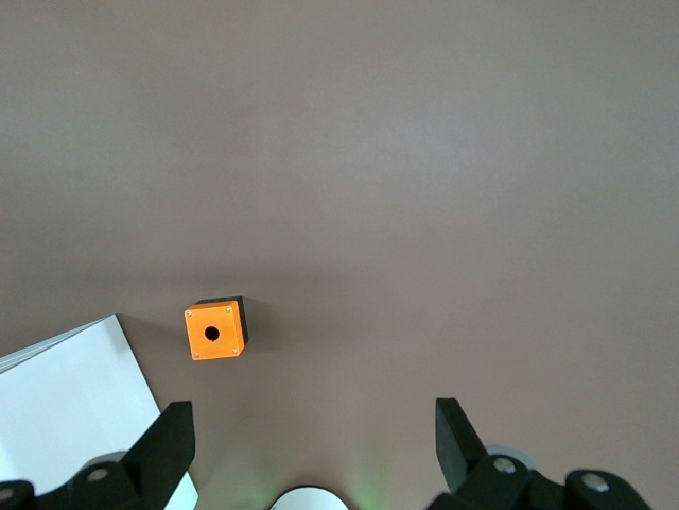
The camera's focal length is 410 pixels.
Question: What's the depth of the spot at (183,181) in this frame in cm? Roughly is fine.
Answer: 63 cm or so.

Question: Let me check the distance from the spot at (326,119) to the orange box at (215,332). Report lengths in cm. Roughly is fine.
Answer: My estimate is 36 cm.

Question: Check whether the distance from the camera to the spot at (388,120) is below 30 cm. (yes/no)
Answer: no

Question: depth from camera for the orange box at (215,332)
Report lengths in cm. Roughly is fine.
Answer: Estimated at 61 cm.

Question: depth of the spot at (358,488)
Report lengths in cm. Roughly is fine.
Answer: Close to 71 cm.

